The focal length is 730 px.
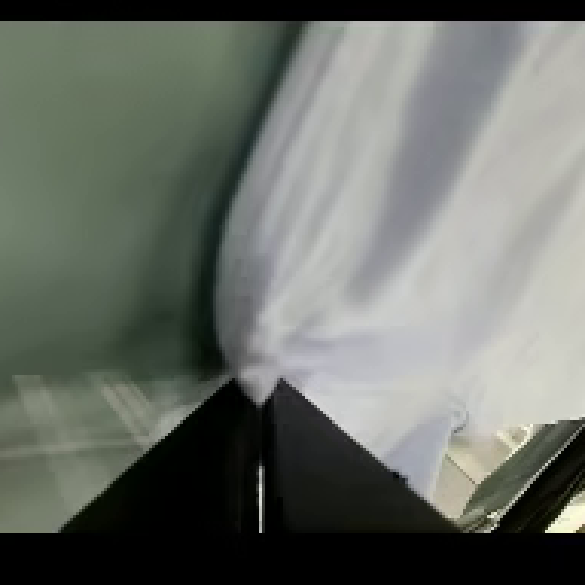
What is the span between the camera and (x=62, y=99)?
0.099 meters

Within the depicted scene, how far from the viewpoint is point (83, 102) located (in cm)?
10.2

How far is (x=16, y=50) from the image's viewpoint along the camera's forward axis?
0.091 m

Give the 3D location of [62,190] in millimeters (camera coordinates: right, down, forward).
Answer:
(-34, -15, 109)

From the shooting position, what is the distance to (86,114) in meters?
0.103

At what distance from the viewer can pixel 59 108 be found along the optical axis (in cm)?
10.0

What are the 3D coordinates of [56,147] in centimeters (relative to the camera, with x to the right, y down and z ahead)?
(-3.4, -2.1, 10.3)

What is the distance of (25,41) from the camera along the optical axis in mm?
91

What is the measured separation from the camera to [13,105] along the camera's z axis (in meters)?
0.095

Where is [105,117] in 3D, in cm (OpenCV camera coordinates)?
(-2.7, -2.6, 10.6)

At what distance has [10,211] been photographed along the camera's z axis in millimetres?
105

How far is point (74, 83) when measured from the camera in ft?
0.325
